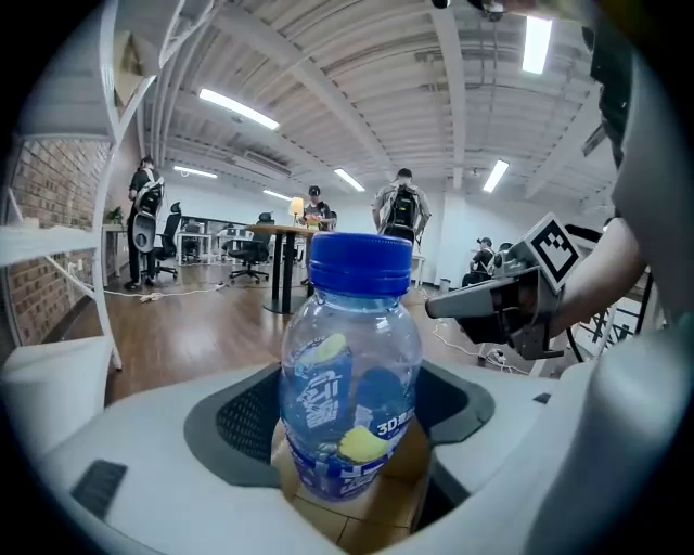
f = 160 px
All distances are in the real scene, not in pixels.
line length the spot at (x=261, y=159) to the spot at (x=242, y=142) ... 0.67 m
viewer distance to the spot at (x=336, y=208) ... 4.97 m
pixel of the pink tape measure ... not in the image
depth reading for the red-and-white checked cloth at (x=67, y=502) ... not in this picture
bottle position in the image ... (x=349, y=381)
